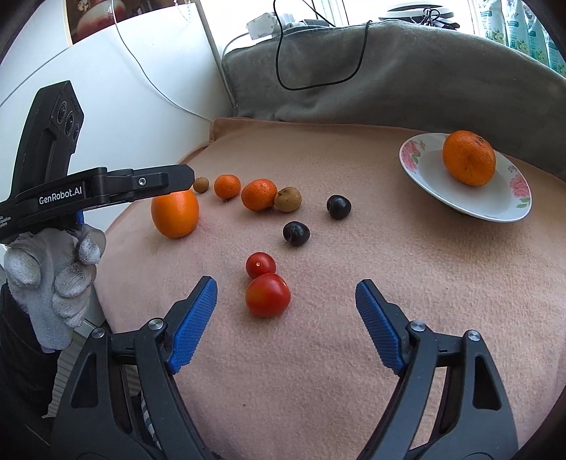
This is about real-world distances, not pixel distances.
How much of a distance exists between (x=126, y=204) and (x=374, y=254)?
0.45 meters

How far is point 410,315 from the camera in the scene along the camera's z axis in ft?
0.41

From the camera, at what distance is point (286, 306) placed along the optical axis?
147 millimetres

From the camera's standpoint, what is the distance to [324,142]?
1.115 ft

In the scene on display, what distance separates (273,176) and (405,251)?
0.668 feet

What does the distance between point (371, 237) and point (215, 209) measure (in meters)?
0.20

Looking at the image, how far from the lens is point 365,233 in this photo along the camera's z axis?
0.19 m

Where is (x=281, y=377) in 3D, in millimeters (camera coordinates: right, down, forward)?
(-2, 101, 117)

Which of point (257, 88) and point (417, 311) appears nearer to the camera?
point (417, 311)

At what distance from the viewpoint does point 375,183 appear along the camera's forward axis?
238 millimetres

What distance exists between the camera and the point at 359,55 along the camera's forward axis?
0.24 m

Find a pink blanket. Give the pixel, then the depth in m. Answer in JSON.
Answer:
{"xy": [354, 354], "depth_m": 0.118}

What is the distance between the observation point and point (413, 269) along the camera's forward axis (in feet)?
0.49

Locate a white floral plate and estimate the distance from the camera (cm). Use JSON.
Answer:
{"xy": [417, 159], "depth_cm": 22.2}

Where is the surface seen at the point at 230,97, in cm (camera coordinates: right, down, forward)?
(-13.5, -31.5, 47.1)

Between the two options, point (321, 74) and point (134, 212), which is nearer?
point (321, 74)

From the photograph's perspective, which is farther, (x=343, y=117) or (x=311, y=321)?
(x=343, y=117)

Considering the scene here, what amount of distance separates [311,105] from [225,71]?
23.9cm

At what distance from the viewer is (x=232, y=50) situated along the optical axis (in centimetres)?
37.6
